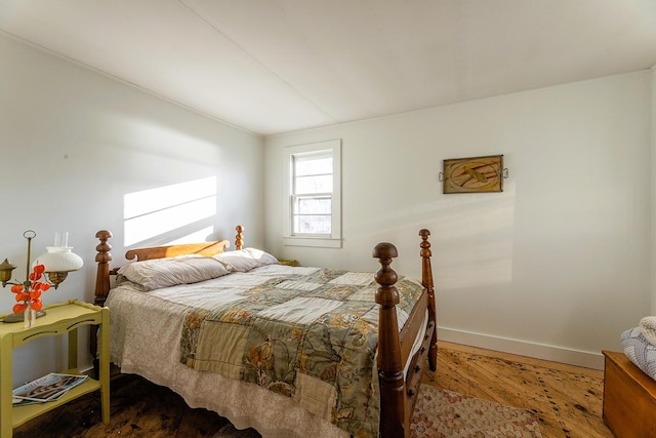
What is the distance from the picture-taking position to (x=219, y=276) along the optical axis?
268 centimetres

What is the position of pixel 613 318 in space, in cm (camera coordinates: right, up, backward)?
(244, -85, -247)

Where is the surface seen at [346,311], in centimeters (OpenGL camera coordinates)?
(11, -51, -161)

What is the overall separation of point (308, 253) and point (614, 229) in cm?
308

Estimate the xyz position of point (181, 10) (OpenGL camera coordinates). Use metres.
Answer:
(-0.84, 1.20, -1.66)

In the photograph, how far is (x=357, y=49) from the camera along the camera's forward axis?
206cm

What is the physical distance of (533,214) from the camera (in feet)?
8.95

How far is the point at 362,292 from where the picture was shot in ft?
6.76

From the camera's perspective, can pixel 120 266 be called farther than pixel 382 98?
No

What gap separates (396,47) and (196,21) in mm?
1309

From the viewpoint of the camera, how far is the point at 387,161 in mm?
3375

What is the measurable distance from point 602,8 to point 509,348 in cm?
271

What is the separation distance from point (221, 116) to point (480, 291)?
11.2 feet

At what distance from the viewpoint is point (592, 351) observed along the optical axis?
253cm

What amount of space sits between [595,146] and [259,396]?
3.26 meters

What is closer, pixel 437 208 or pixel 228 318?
pixel 228 318

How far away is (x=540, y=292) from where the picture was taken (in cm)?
270

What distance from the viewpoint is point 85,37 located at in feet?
6.29

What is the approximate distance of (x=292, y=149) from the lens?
3965 mm

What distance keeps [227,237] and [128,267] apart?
52.7 inches

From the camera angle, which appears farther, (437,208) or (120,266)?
(437,208)
